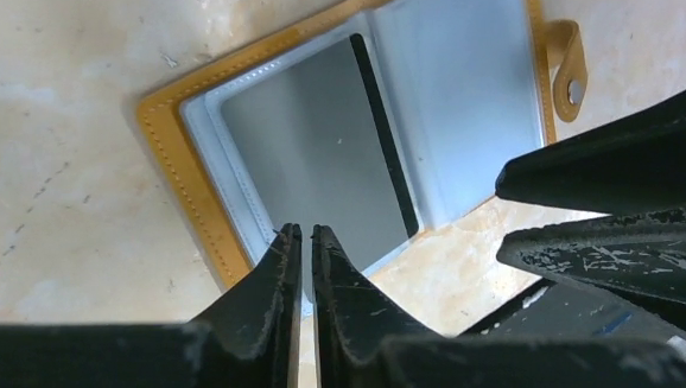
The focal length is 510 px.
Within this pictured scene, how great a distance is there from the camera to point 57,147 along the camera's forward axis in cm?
14.2

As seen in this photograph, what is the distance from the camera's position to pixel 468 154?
21.3 centimetres

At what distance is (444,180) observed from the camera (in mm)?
211

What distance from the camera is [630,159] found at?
137 millimetres

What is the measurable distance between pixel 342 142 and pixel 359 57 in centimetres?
3.0

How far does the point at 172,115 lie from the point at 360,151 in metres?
0.069

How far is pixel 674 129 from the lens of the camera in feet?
0.410

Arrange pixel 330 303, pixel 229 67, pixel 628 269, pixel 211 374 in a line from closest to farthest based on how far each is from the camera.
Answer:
pixel 211 374
pixel 330 303
pixel 628 269
pixel 229 67

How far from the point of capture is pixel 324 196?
0.614ft

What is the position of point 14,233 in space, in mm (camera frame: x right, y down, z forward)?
(-96, 12, 144)

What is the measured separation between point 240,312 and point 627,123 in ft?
0.354

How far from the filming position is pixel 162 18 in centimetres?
14.4

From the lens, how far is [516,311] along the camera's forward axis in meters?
0.282

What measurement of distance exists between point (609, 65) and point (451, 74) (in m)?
0.105

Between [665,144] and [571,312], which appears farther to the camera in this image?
[571,312]

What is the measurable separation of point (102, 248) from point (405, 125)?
114 millimetres

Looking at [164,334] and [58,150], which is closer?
[164,334]

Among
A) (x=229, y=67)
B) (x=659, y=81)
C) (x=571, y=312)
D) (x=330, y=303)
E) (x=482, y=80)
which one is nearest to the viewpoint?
(x=330, y=303)

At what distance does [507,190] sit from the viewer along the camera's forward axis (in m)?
0.157

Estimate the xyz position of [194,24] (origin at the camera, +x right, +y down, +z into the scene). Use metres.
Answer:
(-0.045, -0.051, 0.149)

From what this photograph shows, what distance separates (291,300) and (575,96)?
0.190m

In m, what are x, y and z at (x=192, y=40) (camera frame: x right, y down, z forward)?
(-0.046, -0.047, 0.151)
